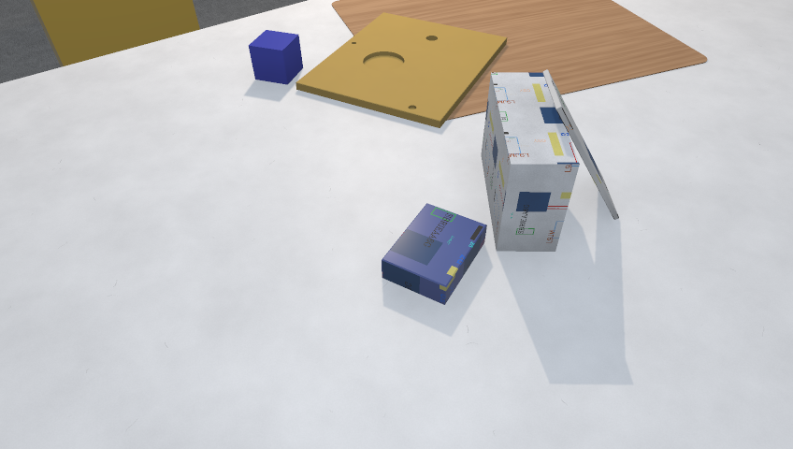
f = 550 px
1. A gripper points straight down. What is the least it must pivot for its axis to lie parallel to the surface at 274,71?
About 0°.
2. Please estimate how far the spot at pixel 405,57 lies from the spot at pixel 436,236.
About 0.300 meters.
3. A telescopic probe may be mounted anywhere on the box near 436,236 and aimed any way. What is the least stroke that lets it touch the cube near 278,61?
About 0.262 meters.
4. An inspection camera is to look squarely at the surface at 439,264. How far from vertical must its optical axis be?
About 0°.
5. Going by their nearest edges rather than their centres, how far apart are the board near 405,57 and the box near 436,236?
About 0.132 meters.
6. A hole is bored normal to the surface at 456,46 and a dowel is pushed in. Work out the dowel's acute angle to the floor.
About 90°.
